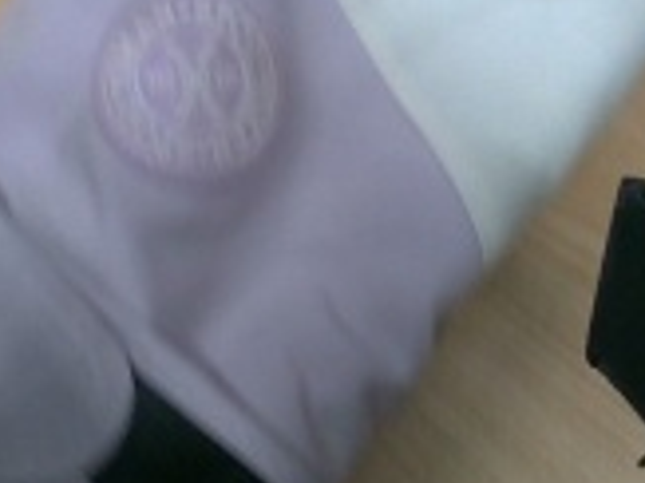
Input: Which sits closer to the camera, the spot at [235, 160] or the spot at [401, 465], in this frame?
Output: Pretty sure it's the spot at [235, 160].
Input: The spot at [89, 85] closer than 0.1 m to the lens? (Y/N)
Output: N
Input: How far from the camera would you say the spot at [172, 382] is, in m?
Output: It's about 0.114 m away.
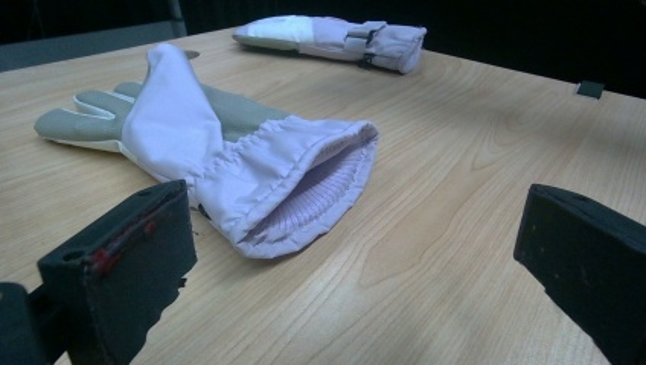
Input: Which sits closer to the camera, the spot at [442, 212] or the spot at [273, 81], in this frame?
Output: Pretty sure it's the spot at [442, 212].
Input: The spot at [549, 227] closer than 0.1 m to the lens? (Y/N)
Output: Y
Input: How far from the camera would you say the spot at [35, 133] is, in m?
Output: It's about 0.264 m away.
